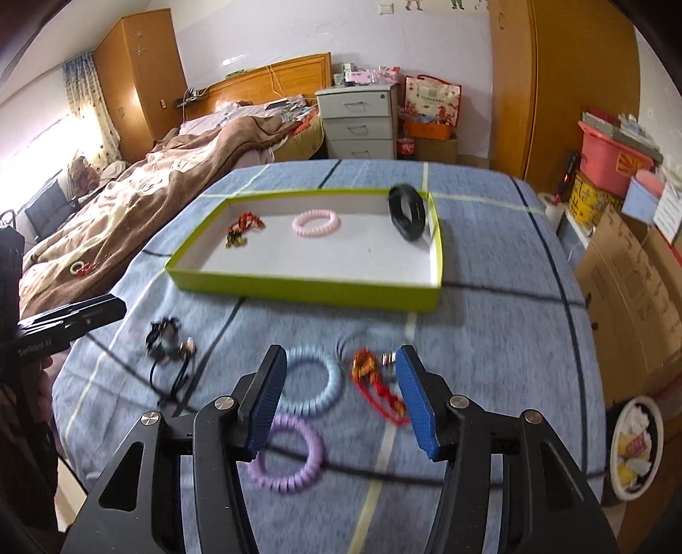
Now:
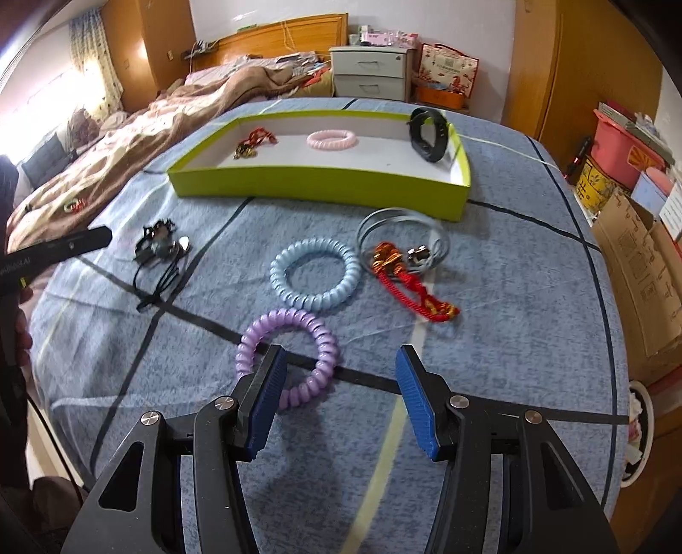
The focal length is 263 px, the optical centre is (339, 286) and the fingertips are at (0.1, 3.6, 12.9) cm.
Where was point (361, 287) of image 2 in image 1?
[341, 392]
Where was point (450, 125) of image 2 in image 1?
[429, 196]
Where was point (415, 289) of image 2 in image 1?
[385, 397]
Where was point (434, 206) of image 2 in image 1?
[409, 303]
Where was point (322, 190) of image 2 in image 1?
[306, 296]
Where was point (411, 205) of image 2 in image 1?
[387, 305]
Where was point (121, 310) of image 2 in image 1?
[143, 404]
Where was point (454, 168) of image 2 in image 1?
[432, 249]
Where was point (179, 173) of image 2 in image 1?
[176, 272]
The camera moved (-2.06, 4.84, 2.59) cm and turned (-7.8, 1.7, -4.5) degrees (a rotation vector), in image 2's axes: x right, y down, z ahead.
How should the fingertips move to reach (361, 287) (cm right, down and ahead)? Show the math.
Match in image 1: (341, 392)
Lens distortion: too large to triangulate
Depth by eye ≈ 15.2 cm
Right of the camera = (x − centre x) × depth / focal length = (361 − 339) × 15.2 / 263 = 1.3 cm
Down from the camera = (y − centre y) × depth / focal length = (287 − 286) × 15.2 / 263 = 0.1 cm
From the fingertips = (right, down, depth) − fingertips = (1.3, 0.1, 15.2) − (0.1, 3.6, 12.9) = (1.2, -3.5, 2.3) cm
Would the fingertips close on that exact spot? no
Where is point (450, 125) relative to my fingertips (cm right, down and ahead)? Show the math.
Match in image 1: (429, 196)
Lens distortion: too large to triangulate
Depth by eye ≈ 23.2 cm
Right of the camera ≈ 12.3 cm
Down from the camera ≈ -17.8 cm
From the fingertips = (right, down, depth) − fingertips = (12.3, -17.8, 23.2) − (0.1, 3.6, 12.9) = (12.2, -21.4, 10.3) cm
Would the fingertips close on that exact spot? no
